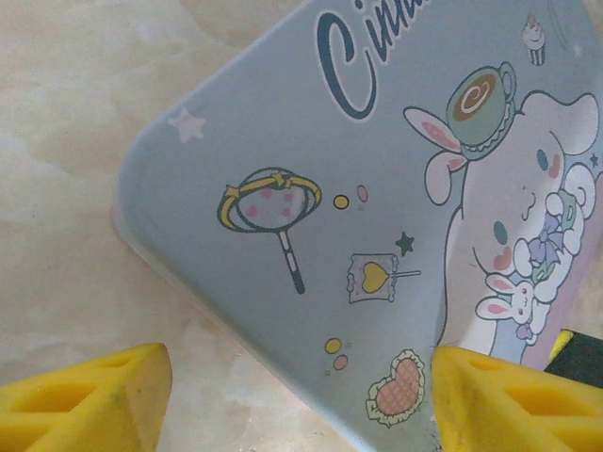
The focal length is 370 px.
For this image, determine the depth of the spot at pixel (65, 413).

It's about 6.1 centimeters away.

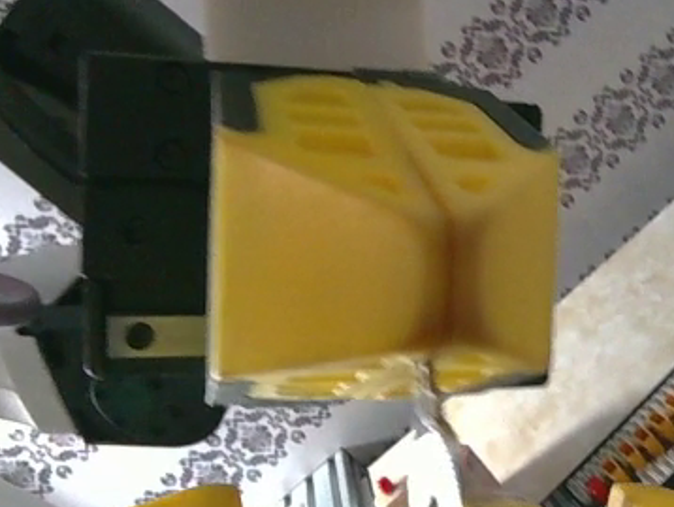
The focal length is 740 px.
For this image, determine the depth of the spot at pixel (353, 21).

It's about 15.6 centimeters away.

